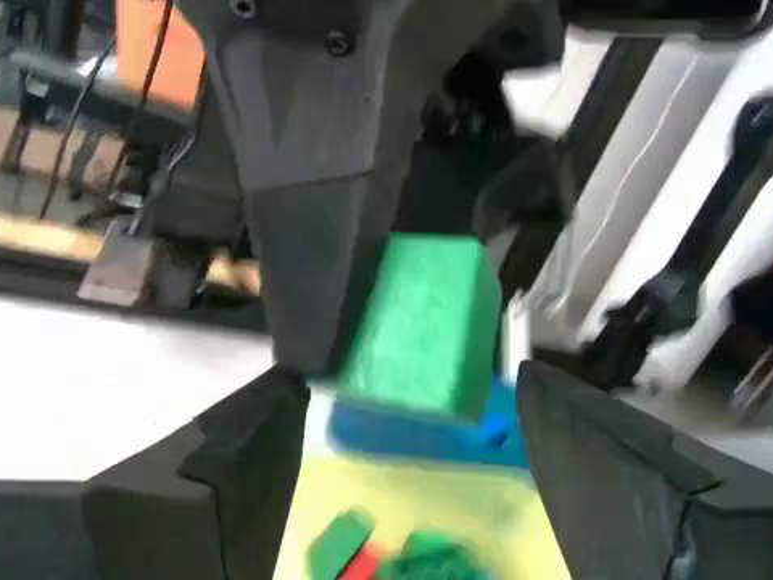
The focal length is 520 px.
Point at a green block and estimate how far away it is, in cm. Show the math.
Position in the image: (419, 361)
Endpoints: (408, 409), (443, 237)
Apparent size = √((443 − 408)² + (409 − 237)²) = 176 px
Real size ≈ 3.3 cm
Depth = focal length × real size ÷ apparent size = 520 × 3.3 ÷ 176 = 9.8 cm
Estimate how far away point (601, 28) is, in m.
0.139
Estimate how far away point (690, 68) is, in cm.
230.2
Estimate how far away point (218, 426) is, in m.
0.075
